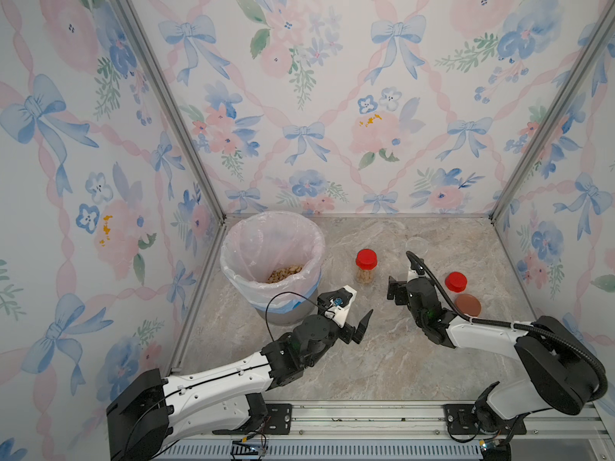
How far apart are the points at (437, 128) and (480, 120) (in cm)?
13.8
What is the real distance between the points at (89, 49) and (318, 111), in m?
0.567
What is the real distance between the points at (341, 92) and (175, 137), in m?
0.562
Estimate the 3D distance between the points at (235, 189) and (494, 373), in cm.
111.2
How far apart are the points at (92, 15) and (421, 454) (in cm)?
126.6
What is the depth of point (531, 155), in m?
1.008
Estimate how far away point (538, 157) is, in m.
1.007
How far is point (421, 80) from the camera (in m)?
0.857
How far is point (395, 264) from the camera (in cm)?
108.5
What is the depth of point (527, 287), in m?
1.068
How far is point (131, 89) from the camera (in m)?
0.747
